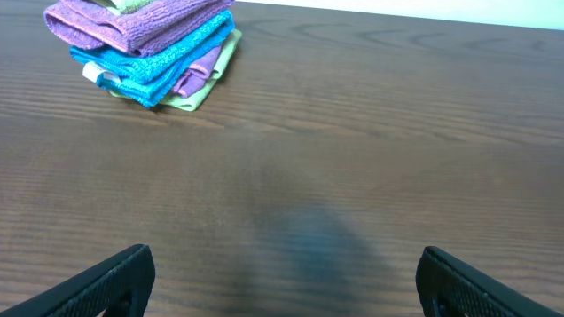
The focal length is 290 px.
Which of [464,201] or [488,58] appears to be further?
[488,58]

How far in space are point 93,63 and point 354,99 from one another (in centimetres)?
28.3

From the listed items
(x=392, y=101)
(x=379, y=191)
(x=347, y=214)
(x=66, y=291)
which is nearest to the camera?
(x=66, y=291)

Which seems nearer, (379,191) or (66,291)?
(66,291)

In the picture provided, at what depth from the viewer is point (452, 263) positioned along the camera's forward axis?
79 millimetres

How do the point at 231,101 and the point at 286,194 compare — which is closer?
the point at 286,194

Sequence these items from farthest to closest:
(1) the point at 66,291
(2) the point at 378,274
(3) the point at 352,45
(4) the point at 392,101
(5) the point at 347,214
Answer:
1. (3) the point at 352,45
2. (4) the point at 392,101
3. (5) the point at 347,214
4. (2) the point at 378,274
5. (1) the point at 66,291

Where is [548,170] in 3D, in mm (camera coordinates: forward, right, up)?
(313, 293, -14)

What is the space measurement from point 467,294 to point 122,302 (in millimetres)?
92

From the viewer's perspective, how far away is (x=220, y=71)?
0.336 m

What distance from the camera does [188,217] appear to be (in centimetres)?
23.7

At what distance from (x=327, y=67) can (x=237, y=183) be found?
232mm

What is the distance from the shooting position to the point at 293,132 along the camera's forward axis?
313mm

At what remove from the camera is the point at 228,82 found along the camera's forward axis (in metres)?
0.362

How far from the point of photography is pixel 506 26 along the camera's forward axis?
57.2 centimetres

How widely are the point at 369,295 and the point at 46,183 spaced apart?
279 mm

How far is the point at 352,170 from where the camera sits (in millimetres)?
287

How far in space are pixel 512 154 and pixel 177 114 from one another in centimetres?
37.9

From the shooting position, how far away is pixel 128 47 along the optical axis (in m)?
0.250

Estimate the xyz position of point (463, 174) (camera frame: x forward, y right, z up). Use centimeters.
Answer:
(29.7, 18.9, -1.7)

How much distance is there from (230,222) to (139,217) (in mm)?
73

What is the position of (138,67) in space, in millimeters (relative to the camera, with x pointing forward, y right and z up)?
(267, -134, 84)

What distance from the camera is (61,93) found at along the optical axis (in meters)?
0.320
